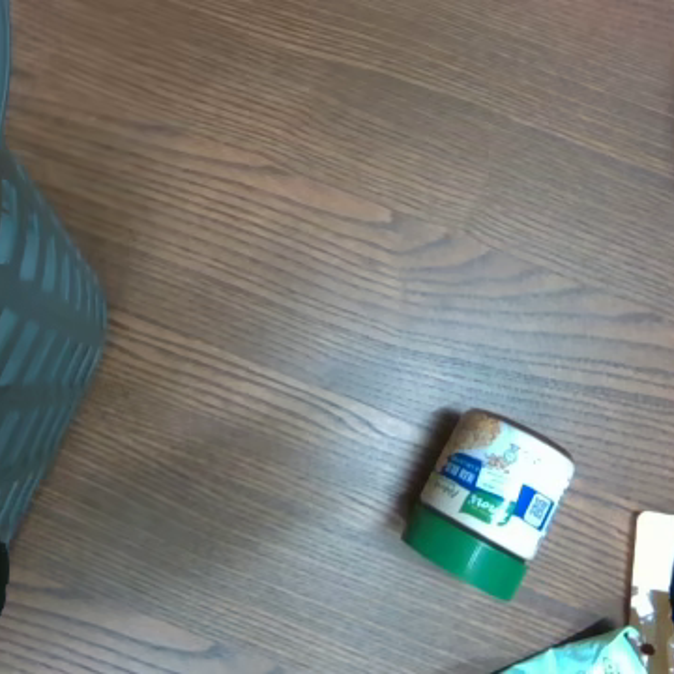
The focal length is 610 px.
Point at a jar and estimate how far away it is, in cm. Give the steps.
Location: (482, 517)
Opposite edges: (453, 573), (525, 429)
Apparent size = sqrt((525 - 453)^2 + (573 - 429)^2) = 161 px
Physical size: about 8.2 cm
Distance from the camera = focal length * physical size / apparent size = 610 * 8.2 / 161 = 31.1 cm
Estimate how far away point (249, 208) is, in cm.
38.5
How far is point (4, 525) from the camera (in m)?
0.29
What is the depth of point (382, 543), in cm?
36.6
